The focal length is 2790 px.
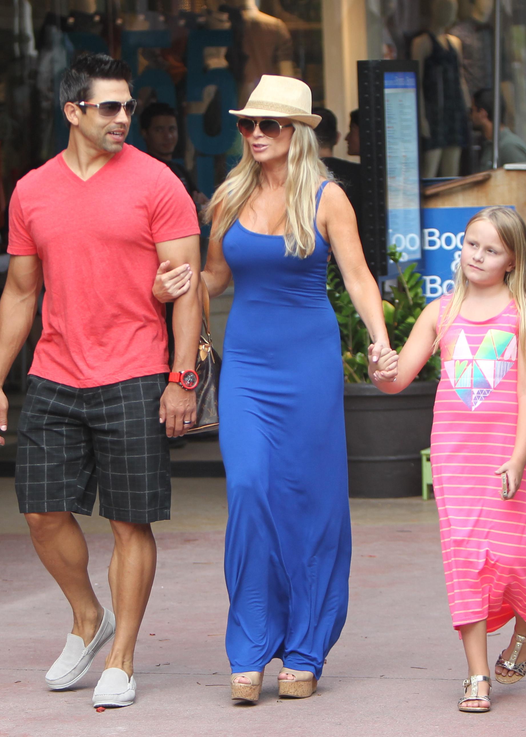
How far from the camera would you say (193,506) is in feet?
49.5

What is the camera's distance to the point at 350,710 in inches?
340

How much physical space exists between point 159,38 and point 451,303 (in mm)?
12213

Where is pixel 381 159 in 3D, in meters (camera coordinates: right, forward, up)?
(0.63, 14.94, 1.12)

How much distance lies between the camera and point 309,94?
30.0 ft

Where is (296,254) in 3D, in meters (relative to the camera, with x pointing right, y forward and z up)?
(0.11, 8.72, 0.36)

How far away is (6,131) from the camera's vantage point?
22.8 meters

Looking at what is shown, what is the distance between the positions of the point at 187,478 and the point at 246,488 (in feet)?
26.5

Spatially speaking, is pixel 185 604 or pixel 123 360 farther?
pixel 185 604

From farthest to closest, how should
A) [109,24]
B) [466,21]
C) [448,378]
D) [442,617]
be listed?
[466,21] → [109,24] → [442,617] → [448,378]

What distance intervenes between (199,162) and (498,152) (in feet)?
12.5

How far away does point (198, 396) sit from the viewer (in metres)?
8.96

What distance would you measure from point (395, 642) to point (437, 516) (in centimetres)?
439

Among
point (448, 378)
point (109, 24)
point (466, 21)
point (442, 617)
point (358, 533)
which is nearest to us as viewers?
point (448, 378)

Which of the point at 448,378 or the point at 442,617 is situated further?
the point at 442,617

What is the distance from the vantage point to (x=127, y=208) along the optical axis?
8.57 m

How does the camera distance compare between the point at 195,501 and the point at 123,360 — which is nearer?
the point at 123,360

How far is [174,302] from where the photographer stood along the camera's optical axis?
880 centimetres

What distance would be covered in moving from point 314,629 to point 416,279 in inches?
251

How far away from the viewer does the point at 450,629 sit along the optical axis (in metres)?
10.4

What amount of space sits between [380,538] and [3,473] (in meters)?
4.32

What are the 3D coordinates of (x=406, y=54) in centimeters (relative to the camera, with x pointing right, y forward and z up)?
(121, 2348, 263)

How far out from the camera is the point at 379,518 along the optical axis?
46.4ft
